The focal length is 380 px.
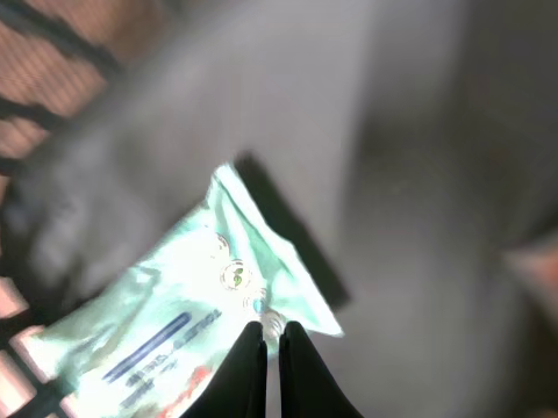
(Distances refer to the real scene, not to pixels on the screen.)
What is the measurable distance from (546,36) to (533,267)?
0.096 m

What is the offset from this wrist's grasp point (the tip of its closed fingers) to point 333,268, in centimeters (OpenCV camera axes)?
(2.9, -0.6, 8.5)

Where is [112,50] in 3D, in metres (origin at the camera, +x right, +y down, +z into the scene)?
(-0.067, -0.064, 0.149)

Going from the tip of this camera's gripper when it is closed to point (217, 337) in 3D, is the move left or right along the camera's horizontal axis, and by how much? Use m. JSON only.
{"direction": "left", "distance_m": 0.023}

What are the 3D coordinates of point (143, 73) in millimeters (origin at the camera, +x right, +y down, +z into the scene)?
(-62, -62, 170)

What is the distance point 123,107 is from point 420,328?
0.175 metres

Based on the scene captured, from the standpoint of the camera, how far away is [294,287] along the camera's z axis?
0.173 meters

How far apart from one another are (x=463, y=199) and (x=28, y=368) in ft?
0.681

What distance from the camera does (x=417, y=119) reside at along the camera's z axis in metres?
0.168

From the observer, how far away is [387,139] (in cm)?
17.0

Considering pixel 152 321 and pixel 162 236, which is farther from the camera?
pixel 162 236

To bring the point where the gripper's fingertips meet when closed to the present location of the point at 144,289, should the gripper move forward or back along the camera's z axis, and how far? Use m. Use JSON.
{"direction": "forward", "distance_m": 0.073}

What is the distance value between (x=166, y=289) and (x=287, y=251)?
5.7cm

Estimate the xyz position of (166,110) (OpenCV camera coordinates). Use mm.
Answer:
(-53, -46, 177)

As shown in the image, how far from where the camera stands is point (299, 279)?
6.86 inches

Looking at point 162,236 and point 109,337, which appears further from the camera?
point 162,236

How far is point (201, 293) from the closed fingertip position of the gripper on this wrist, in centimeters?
7.9

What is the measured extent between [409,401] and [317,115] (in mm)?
144

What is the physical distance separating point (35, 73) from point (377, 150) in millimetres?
140

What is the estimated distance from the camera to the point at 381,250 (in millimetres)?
177

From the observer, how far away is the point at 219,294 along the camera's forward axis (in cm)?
16.7

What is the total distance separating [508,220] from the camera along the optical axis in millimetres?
169

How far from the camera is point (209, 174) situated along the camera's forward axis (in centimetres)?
17.9

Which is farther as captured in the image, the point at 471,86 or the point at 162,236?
the point at 162,236

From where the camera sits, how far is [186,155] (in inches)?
7.05
